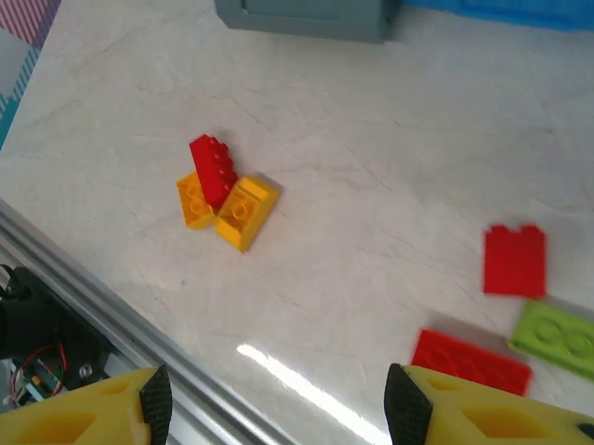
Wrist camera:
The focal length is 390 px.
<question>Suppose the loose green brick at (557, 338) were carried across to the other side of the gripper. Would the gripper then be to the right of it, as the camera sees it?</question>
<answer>yes</answer>
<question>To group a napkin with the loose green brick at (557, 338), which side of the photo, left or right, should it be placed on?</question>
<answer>right</answer>
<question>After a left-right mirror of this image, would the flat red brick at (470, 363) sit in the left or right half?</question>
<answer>left</answer>
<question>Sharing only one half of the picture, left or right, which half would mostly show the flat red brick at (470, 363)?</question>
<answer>right</answer>
